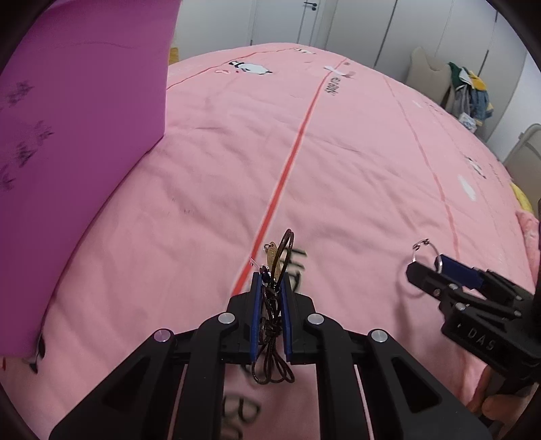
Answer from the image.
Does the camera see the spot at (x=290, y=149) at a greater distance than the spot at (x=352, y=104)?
No.
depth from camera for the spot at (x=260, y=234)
Close to 160 mm.
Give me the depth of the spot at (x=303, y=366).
Around 111 mm.
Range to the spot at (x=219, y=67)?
Around 362 mm.
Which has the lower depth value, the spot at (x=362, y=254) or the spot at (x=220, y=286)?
I'd say the spot at (x=220, y=286).
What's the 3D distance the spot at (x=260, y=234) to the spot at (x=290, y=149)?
Around 117 mm.
